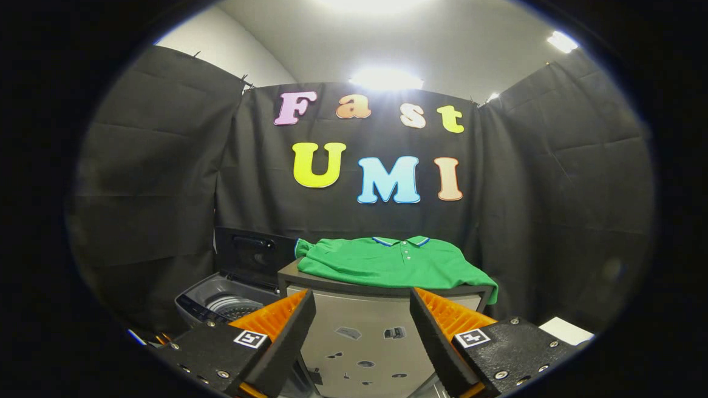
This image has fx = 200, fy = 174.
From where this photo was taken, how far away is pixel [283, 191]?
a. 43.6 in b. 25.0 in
a
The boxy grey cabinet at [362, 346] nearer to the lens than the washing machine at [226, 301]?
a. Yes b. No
a
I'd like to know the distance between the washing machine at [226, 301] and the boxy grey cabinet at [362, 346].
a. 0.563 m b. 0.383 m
a
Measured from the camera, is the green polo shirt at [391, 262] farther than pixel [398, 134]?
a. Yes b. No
b
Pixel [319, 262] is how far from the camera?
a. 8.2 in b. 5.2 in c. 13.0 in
c
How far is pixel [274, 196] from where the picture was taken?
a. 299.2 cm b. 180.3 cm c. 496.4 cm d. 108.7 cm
d
